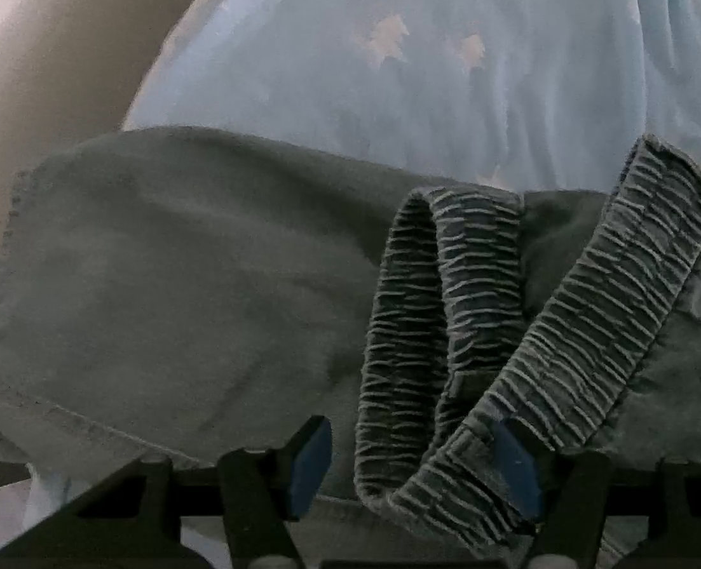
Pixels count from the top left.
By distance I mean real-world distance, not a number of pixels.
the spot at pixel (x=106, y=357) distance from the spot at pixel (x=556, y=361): 21 centimetres
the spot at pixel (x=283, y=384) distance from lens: 21 centimetres
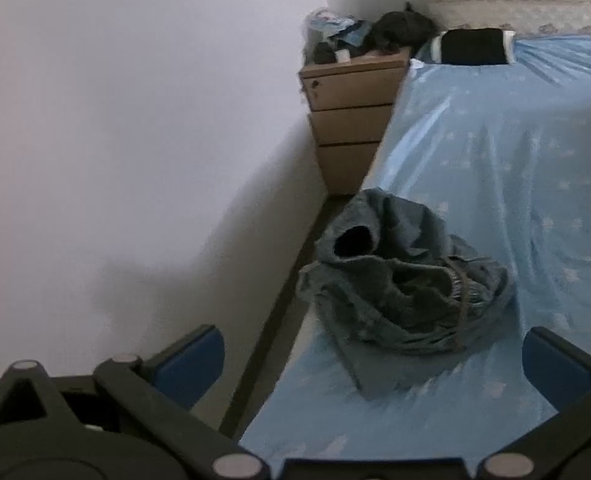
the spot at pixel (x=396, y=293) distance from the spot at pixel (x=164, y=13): 85 centimetres
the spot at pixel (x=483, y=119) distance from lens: 106 centimetres
